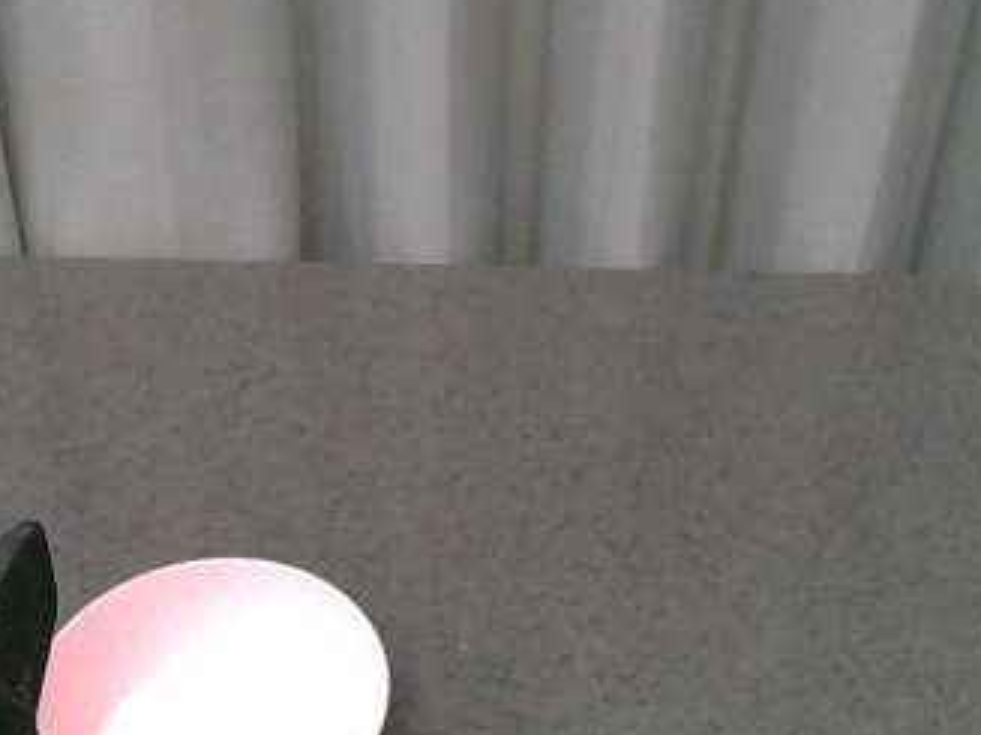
<question>How close are the fingertips to the bowl located at (211,724), distance-wise? Report lengths in centimetres. Use a full sentence.</question>
<answer>Measured from the fingertips, the bowl located at (211,724) is 37.3 cm away.</answer>
